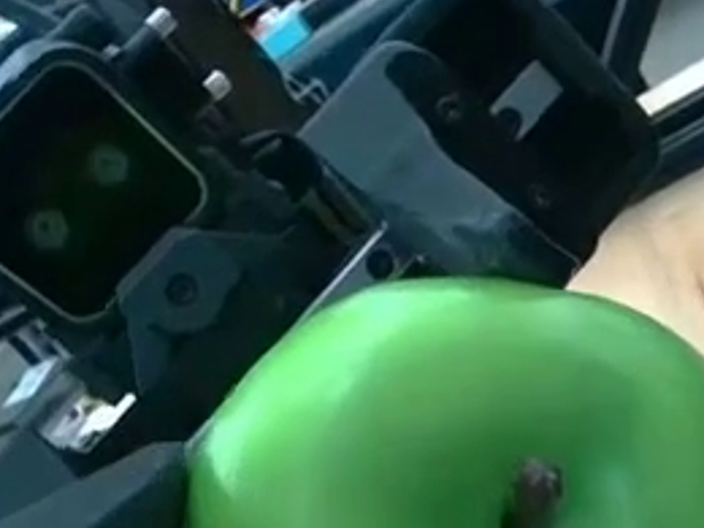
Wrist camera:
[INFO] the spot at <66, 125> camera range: 0.18 m
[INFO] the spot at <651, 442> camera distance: 0.09 m
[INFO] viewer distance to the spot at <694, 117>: 0.55 m
